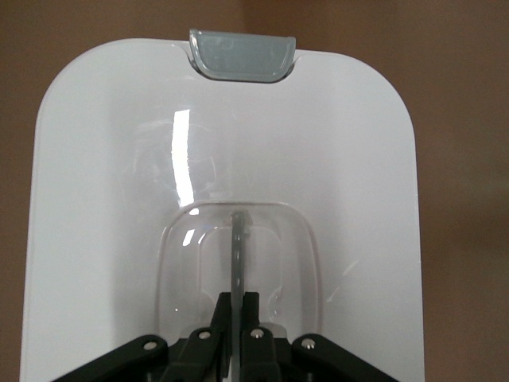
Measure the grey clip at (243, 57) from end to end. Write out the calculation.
Physical size ≈ 6.0 cm
Opposite edges: (193, 53), (292, 61)
Apparent size = √((292 - 193)² + (61 - 53)²) = 99 px
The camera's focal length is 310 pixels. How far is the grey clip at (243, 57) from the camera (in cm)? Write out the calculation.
Distance from the camera = focal length · physical size / apparent size = 310 · 6.0 / 99 = 18.8 cm
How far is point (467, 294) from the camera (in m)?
0.460
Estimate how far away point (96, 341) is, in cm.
15.7
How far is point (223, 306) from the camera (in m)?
0.145
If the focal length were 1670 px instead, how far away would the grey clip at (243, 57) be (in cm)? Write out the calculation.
Distance from the camera = focal length · physical size / apparent size = 1670 · 6.0 / 99 = 101.2 cm
